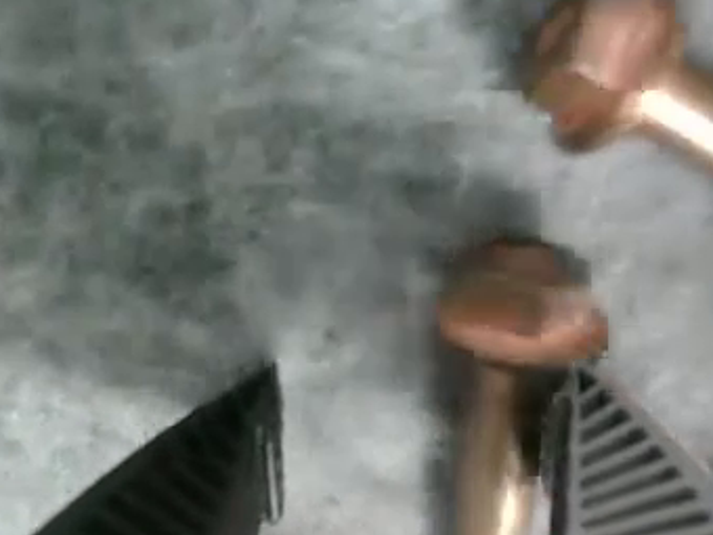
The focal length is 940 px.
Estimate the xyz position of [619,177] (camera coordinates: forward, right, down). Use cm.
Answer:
(11.1, 3.1, -1.1)

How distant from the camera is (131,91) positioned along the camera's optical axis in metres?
0.11

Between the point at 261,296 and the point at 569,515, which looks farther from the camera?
the point at 261,296

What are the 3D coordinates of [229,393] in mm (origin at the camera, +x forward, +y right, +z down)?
(117, -16, 16)

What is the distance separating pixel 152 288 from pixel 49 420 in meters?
0.02

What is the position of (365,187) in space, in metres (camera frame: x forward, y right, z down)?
(0.111, 0.001, -0.009)

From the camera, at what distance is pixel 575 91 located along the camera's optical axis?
0.10 m

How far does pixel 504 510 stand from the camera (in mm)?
118

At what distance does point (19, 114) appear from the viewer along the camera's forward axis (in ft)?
0.36

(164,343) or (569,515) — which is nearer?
(569,515)

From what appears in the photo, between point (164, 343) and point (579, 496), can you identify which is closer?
point (579, 496)

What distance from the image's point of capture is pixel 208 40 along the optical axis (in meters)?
0.11

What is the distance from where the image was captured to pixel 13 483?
0.410 feet

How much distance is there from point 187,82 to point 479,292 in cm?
4.1

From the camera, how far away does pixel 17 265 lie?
115mm

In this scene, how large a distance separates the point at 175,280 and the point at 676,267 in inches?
2.39

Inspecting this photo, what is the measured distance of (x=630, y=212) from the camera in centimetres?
11.2

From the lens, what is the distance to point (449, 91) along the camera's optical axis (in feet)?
0.35

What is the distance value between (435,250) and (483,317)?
0.040 feet
